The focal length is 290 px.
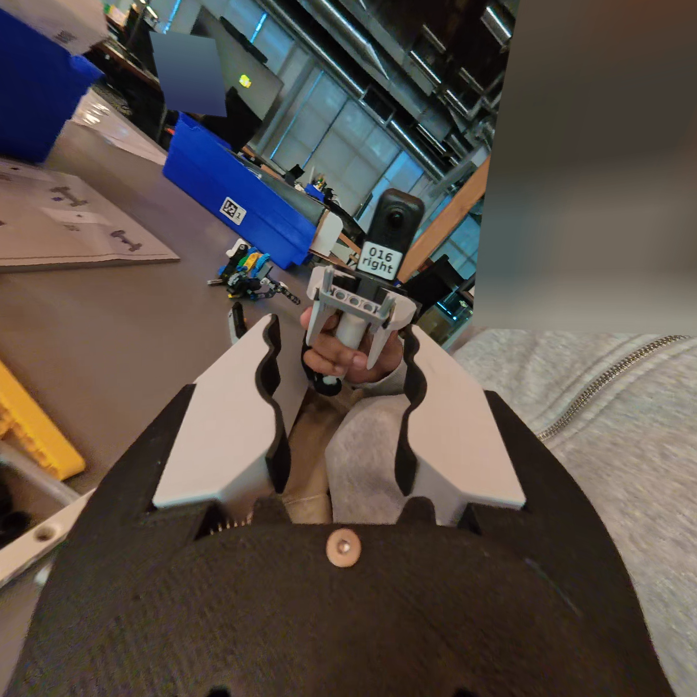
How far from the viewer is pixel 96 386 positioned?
154 mm

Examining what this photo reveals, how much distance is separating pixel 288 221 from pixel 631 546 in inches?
22.04

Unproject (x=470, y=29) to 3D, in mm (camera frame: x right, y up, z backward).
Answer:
(1277, 3334, -3057)

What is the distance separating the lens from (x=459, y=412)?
0.269 feet

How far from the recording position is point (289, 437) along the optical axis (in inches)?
9.20

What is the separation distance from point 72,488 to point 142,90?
2927 millimetres

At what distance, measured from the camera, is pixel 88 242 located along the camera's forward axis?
0.765 feet

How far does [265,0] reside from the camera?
4.70 m

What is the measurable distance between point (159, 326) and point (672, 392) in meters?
0.32

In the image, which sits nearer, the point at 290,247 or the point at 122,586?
the point at 122,586

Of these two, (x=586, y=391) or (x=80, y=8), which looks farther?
(x=80, y=8)

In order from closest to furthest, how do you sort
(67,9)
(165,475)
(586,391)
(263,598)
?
1. (263,598)
2. (165,475)
3. (586,391)
4. (67,9)

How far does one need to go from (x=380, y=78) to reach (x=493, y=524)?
5.98 metres

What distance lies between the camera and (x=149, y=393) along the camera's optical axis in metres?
0.17

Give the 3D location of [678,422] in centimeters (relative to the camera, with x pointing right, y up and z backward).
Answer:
(16.6, -3.7, -14.7)

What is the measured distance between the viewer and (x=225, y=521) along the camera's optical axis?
63 millimetres

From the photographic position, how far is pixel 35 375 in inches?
5.46
